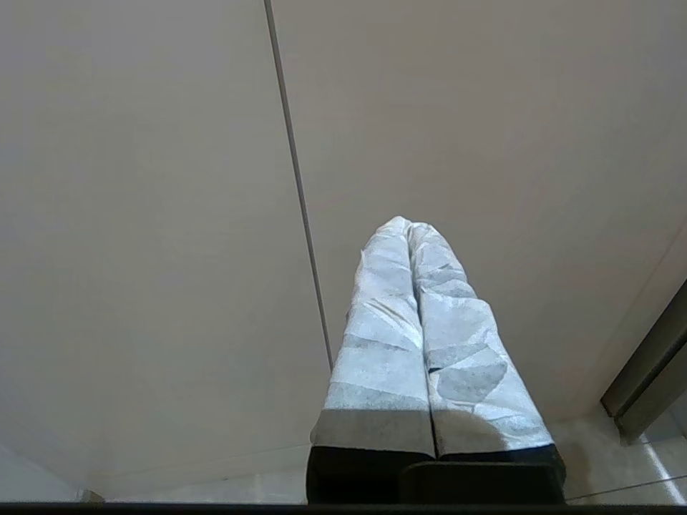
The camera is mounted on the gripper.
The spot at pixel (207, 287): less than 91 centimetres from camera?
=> yes
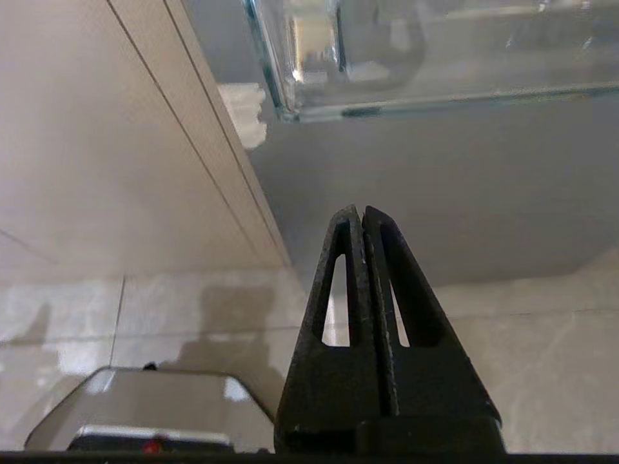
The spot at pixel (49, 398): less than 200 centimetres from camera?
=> yes
